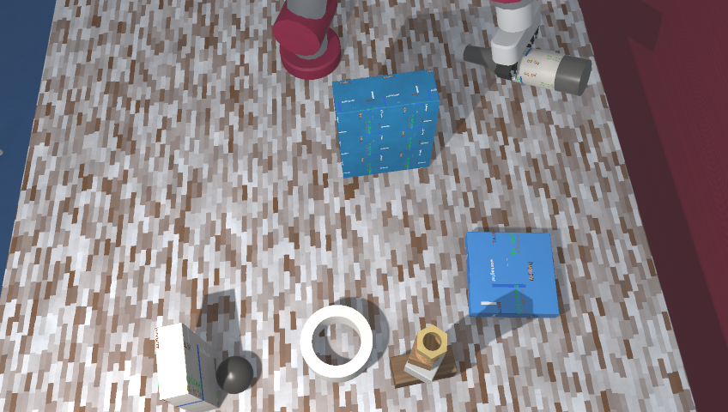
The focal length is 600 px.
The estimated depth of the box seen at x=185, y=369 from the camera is 0.788 metres.
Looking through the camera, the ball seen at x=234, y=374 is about 0.895 metres away.
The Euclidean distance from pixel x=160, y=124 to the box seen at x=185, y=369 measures 0.539 metres.
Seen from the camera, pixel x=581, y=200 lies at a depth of 1.066 metres.
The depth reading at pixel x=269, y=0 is 1.274 metres.
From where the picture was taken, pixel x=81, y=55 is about 1.222 metres away.
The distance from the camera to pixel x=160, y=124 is 1.148 metres.
